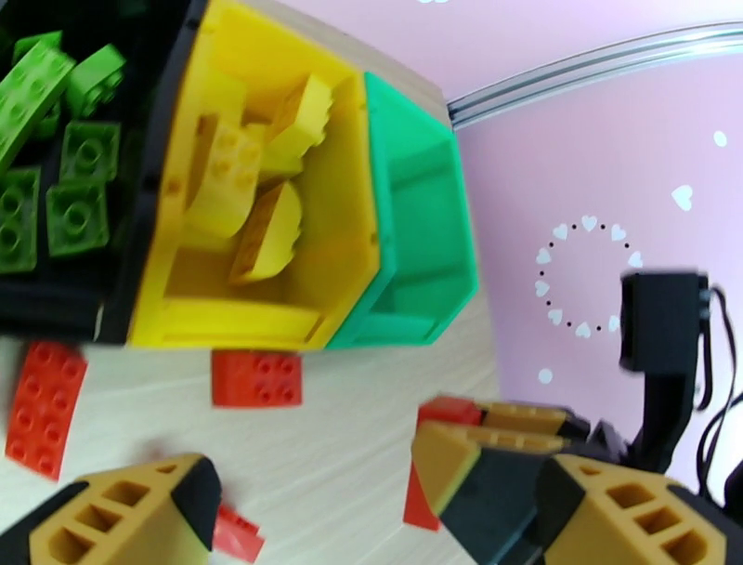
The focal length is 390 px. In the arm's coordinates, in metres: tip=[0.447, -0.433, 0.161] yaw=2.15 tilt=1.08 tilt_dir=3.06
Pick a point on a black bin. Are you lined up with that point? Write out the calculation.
Black bin: at (56, 311)
Spot straight below the gripper: (173, 428)
Gap right in the picture ≈ -0.075 m
Gap up in the picture ≈ 0.044 m
Picture right, in the arm's axes = (cos(yaw), sin(yaw)) = (cos(2.15), sin(2.15)) = (-0.547, 0.837)
Picture up, in the arm's axes = (-sin(yaw), cos(yaw)) = (-0.837, -0.547)
Move = gap right · picture right + gap up · picture up = -0.075 · (-0.547, 0.837) + 0.044 · (-0.837, -0.547) = (0.004, -0.087) m
Target = tip + move = (0.447, -0.433) + (0.004, -0.087) = (0.451, -0.520) m
Distance to move = √(0.004² + (-0.087)²) = 0.087 m
Lined up (within 0.02 m)? 0.087 ≥ 0.02, so no
